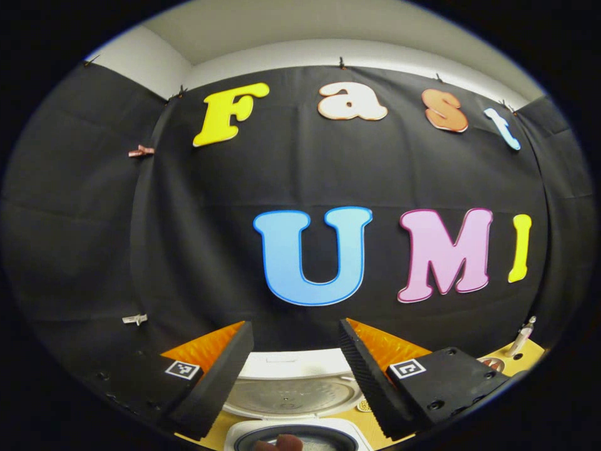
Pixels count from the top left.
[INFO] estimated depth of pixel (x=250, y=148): 583mm
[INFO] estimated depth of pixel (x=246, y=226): 559mm
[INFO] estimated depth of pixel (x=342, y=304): 501mm
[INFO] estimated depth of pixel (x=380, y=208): 515mm
